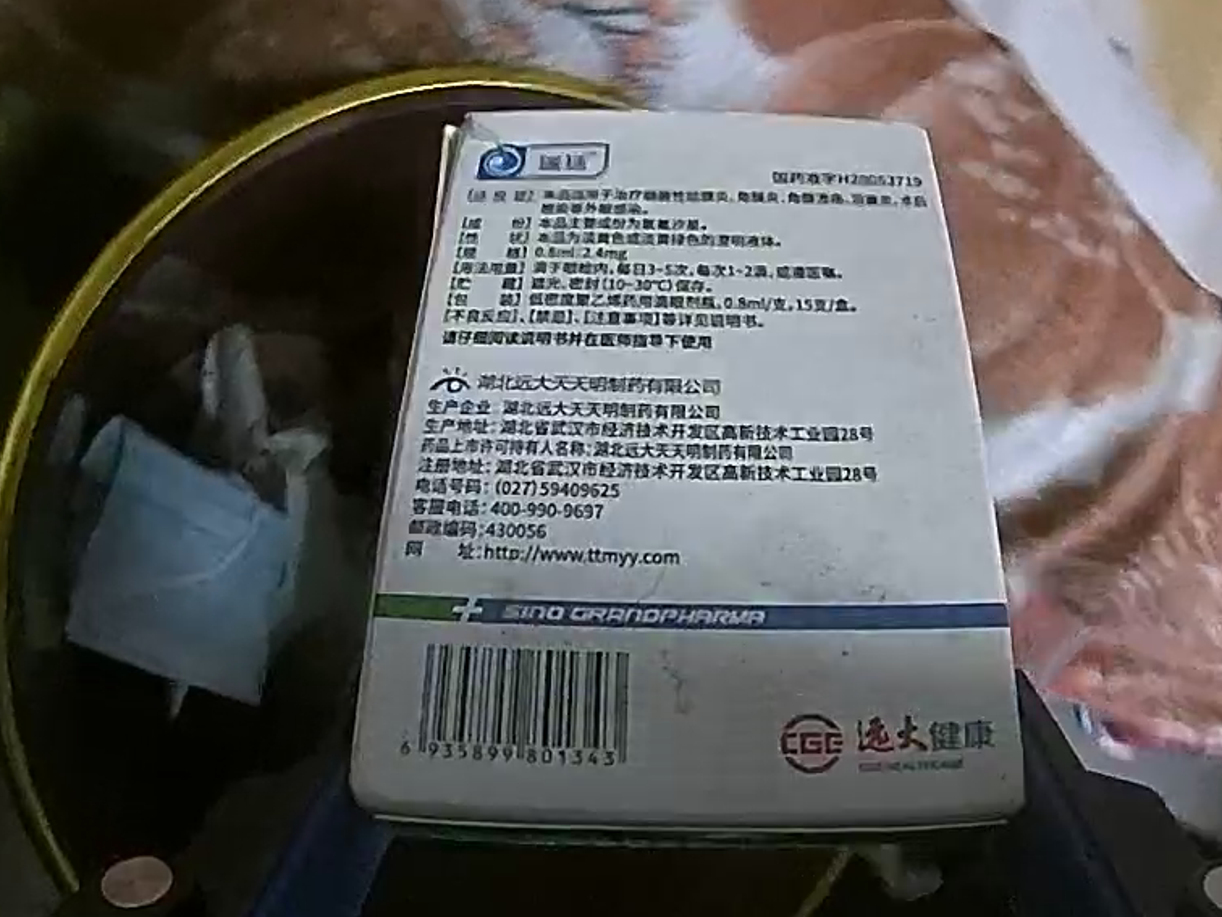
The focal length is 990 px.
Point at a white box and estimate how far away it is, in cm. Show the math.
Pixel: (687, 539)
Edge pixels: (392, 467), (984, 479)
Span in the image = √((984 − 392)² + (479 − 467)²) = 592 px
Actual span ≈ 6.8 cm
Depth = focal length × actual span ÷ span in the image = 990 × 6.8 ÷ 592 = 11.4 cm
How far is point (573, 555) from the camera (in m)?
0.10
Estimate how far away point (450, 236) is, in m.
0.13
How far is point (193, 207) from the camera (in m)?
0.17
